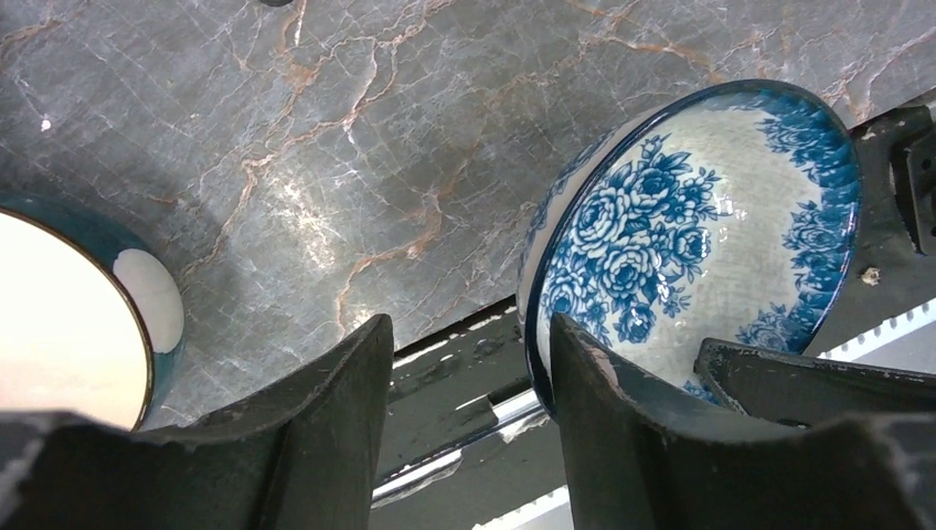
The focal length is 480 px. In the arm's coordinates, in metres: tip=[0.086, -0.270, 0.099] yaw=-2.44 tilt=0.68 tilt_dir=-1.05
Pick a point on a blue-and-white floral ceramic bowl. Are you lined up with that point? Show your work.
Blue-and-white floral ceramic bowl: pixel (690, 236)
Where the gripper would land if lowered straight down: (443, 265)
Gap right in the picture ≈ 0.087 m
Gap up in the picture ≈ 0.023 m
Picture right, in the arm's axes = (cos(yaw), sin(yaw)) = (cos(-2.44), sin(-2.44)) = (-0.764, -0.645)
Picture up, in the arm's axes = (-sin(yaw), cos(yaw)) = (0.645, -0.764)
Move = gap right * picture right + gap up * picture up = 0.087 * (-0.764, -0.645) + 0.023 * (0.645, -0.764) = (-0.052, -0.074) m
New position = tip + move = (0.086, -0.270) + (-0.052, -0.074) = (0.034, -0.344) m
Length of the move = sqrt((-0.052)^2 + (-0.074)^2) = 0.090 m
Lined up (within 0.02 m)? 0.090 >= 0.02, so no
